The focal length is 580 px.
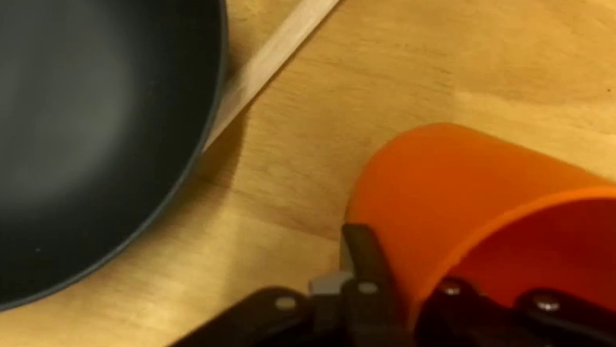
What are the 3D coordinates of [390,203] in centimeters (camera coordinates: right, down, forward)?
(2.3, 0.9, 16.6)

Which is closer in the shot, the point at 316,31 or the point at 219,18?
the point at 219,18

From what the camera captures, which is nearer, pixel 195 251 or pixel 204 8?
pixel 204 8

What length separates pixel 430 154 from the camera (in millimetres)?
175

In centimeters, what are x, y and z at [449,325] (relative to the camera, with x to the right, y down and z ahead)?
(2.8, 3.0, 11.6)

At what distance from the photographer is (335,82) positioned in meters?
0.26

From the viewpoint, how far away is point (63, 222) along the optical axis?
221 millimetres

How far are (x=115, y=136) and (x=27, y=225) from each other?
49 mm

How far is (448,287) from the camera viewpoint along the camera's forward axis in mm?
129

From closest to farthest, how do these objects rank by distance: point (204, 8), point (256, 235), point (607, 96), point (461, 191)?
1. point (461, 191)
2. point (204, 8)
3. point (256, 235)
4. point (607, 96)

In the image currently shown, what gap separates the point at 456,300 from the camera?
0.410 ft

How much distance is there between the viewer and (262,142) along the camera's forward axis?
0.25m

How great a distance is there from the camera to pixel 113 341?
9.16 inches

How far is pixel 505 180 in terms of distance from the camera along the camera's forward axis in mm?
143

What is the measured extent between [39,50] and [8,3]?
24mm

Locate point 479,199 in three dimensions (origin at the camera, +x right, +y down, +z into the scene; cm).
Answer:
(4.0, 0.6, 13.8)

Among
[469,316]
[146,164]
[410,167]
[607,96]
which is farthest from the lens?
[607,96]

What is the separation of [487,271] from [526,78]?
0.329 feet

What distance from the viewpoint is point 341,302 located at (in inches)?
4.82

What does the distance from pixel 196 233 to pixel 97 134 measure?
0.06m

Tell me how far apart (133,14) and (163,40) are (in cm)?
2.1

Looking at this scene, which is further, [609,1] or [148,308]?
[609,1]
